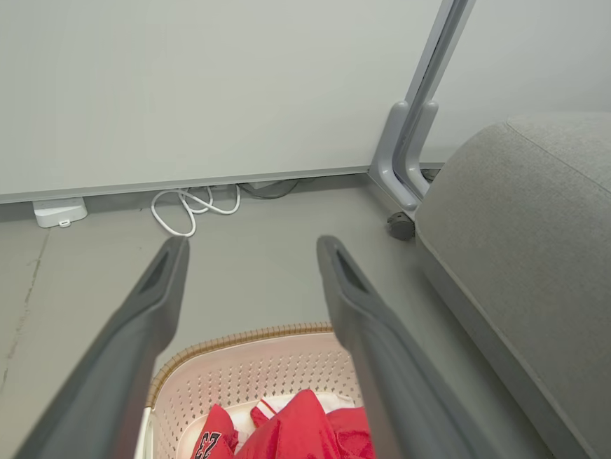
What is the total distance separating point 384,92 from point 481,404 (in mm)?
575

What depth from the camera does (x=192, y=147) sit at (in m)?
0.632

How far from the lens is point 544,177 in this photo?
0.431m

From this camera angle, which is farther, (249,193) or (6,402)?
(249,193)

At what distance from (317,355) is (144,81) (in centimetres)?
49.0

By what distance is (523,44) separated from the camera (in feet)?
2.451

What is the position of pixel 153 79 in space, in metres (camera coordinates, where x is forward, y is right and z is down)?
(0.524, -0.245, -0.244)

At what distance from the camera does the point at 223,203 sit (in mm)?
757

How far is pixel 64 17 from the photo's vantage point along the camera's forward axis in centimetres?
42.2

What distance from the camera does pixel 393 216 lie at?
78.8 centimetres

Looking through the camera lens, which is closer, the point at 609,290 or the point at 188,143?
the point at 609,290

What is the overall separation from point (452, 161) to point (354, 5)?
0.304m

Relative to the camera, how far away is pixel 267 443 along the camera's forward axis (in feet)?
1.012

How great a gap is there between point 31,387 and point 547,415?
659 mm

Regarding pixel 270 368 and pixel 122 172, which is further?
pixel 122 172

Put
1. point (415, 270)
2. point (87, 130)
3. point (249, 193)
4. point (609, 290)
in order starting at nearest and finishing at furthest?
point (609, 290) → point (87, 130) → point (415, 270) → point (249, 193)

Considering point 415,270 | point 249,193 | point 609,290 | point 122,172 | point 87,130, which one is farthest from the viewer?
point 249,193

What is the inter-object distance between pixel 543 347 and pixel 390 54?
53.5 cm

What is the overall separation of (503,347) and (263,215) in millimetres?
487

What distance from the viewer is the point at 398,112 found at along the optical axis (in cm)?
75.5

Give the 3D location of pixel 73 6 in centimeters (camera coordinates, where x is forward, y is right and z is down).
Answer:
(41.8, -31.6, -30.6)

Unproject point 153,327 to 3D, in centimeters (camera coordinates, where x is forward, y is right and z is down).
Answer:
(7.4, -3.4, 2.2)

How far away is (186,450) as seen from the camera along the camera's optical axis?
39.5 centimetres
